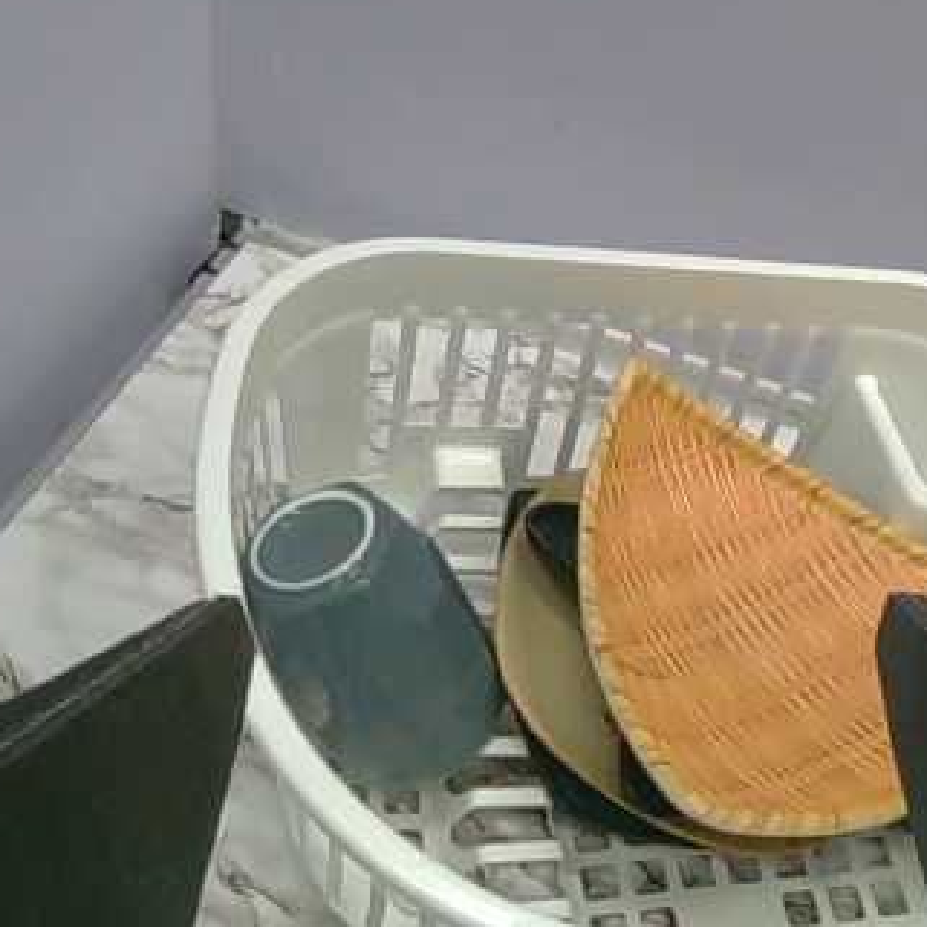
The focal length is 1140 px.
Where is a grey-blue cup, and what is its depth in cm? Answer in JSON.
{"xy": [373, 639], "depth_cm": 39.9}
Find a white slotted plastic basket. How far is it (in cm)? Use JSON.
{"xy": [437, 373], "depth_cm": 54.4}
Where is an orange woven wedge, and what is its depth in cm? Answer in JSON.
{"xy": [737, 581], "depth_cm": 52.4}
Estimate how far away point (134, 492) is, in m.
0.569
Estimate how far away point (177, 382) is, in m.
0.625
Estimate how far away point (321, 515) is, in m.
0.414
